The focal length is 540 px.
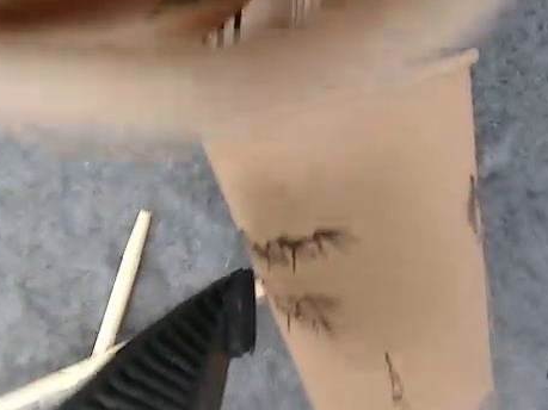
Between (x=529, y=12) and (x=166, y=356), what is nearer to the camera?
(x=166, y=356)

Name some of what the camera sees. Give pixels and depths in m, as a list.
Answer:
- paper cup (370, 211): 0.119 m

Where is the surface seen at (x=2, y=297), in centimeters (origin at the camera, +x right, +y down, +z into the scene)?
(-9.0, 3.1, 18.6)

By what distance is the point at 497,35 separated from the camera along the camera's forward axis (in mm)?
177

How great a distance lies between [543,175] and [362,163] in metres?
0.102

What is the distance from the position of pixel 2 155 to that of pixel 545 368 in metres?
0.203

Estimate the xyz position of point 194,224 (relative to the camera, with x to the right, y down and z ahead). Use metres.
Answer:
(-0.027, 0.007, 0.184)

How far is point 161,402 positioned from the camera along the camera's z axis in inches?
3.58

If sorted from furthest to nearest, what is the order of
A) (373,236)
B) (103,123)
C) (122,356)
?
(103,123) → (373,236) → (122,356)

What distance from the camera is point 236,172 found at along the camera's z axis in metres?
0.129

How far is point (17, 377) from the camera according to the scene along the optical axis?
191 millimetres

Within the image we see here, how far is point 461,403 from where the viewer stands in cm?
14.0

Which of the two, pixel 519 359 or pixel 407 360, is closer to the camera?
pixel 407 360

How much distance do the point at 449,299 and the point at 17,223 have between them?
5.44 inches

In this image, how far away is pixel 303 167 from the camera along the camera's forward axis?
0.392 feet

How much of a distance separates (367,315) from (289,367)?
0.072 metres

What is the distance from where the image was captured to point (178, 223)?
0.183m

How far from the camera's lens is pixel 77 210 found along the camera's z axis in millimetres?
182
